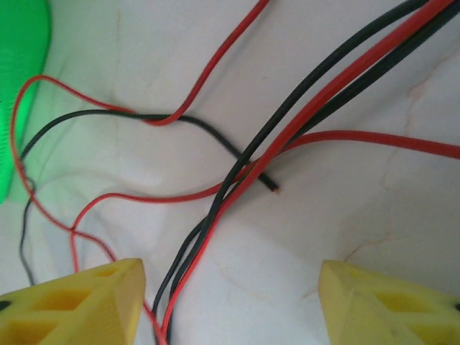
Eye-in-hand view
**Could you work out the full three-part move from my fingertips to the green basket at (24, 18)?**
Roughly 154 mm left, 81 mm up and 167 mm forward.

